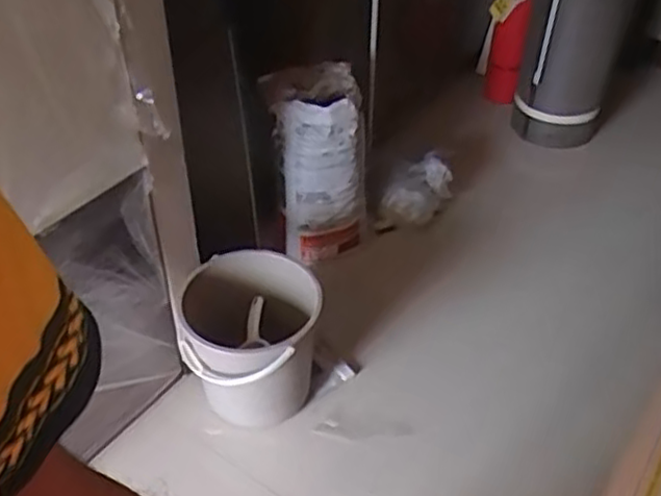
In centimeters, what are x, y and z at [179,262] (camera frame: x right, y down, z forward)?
(-31.5, 2.9, 149.3)

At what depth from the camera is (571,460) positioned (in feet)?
4.885

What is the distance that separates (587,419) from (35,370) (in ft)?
4.698

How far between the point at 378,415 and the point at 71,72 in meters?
1.009

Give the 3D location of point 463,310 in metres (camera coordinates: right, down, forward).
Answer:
(0.352, 0.164, 1.917)

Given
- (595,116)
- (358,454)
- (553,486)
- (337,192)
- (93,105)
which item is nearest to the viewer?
(93,105)

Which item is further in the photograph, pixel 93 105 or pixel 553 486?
pixel 553 486

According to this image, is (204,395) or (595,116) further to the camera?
(595,116)

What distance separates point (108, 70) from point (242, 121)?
66.3 cm

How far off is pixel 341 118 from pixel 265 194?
0.310 metres

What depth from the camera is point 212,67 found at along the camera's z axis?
4.961 feet

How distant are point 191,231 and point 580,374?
36.75 inches

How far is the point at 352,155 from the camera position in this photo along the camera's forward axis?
6.000 ft

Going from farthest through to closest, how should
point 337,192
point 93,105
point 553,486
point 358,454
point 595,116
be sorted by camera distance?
point 595,116 > point 337,192 > point 358,454 > point 553,486 > point 93,105

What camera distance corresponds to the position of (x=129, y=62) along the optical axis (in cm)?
115.1

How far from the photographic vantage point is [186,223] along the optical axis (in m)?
1.459

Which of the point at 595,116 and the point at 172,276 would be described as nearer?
the point at 172,276

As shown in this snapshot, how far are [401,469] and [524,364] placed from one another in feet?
1.328

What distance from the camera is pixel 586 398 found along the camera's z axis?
5.237 feet

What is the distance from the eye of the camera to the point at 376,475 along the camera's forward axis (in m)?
1.588

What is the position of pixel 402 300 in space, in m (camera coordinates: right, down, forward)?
(0.195, 0.143, 1.961)

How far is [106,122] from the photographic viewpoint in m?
1.181

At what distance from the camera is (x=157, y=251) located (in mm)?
1440
